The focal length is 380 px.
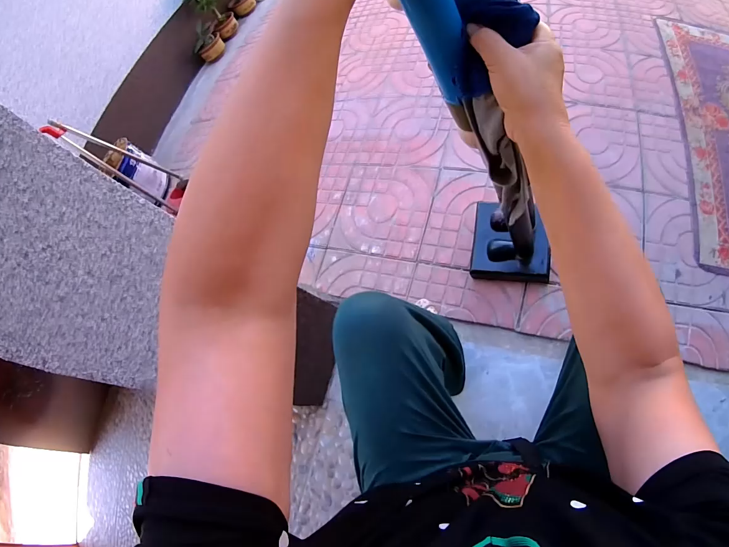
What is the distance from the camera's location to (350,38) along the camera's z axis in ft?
4.892

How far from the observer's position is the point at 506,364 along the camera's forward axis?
839 mm

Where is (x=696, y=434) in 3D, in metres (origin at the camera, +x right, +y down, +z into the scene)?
(0.218, 0.111, 0.166)

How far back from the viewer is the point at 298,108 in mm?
190

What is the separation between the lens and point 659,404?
202mm

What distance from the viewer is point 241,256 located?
0.634ft

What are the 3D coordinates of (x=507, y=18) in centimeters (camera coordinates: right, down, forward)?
(11.1, -20.4, 24.0)

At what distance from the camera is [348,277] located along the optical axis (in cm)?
109.8

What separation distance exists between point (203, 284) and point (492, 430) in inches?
31.66

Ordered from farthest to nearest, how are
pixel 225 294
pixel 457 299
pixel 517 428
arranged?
pixel 457 299, pixel 517 428, pixel 225 294

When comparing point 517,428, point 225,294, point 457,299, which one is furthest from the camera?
point 457,299

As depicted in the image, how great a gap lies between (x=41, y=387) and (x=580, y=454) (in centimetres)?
168.5

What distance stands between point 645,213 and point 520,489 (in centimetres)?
86.4

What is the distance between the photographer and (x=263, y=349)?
0.204m

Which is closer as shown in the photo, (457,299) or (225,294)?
(225,294)

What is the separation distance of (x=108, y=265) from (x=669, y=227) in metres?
1.175

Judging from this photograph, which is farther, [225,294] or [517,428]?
[517,428]

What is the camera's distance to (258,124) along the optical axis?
0.602 ft

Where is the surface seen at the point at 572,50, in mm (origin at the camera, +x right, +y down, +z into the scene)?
(714, -776, 1024)

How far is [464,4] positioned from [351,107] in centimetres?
113.2

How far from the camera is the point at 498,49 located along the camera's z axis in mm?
250

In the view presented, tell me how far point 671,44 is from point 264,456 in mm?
1597

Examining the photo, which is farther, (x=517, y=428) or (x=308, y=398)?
(x=308, y=398)
